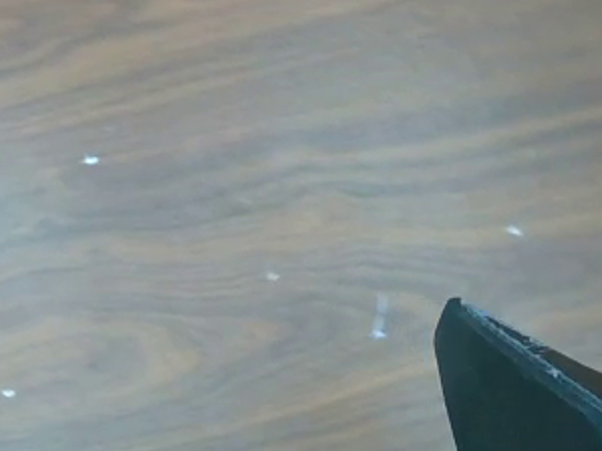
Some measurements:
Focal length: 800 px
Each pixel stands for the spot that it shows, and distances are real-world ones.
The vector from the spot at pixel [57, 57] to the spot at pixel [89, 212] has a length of 9.1 cm.
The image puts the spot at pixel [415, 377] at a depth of 42.5 cm.
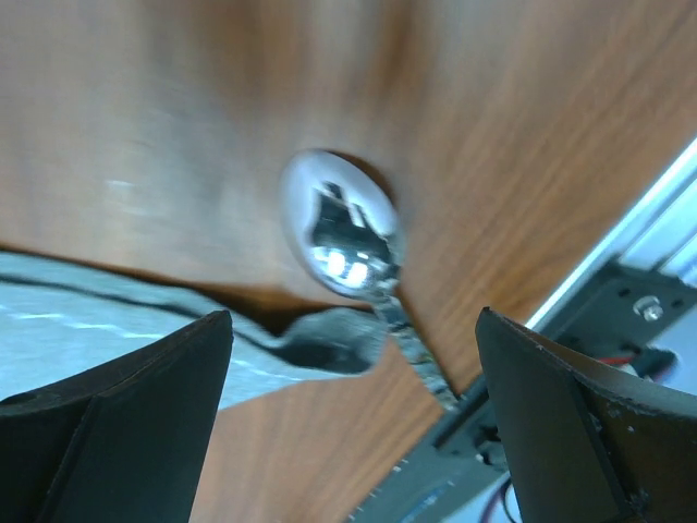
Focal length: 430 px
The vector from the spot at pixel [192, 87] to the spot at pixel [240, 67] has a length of 1.7 cm.
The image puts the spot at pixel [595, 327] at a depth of 24.0 cm.
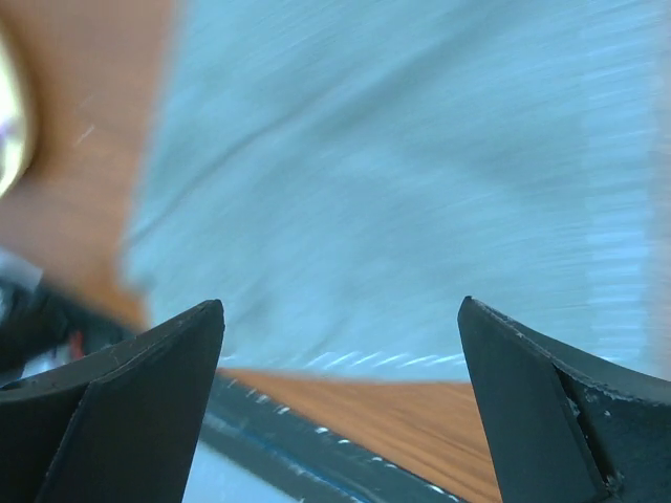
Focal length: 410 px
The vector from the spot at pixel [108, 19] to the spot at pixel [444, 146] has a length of 28.7 cm.
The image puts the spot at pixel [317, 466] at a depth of 40.9 cm.
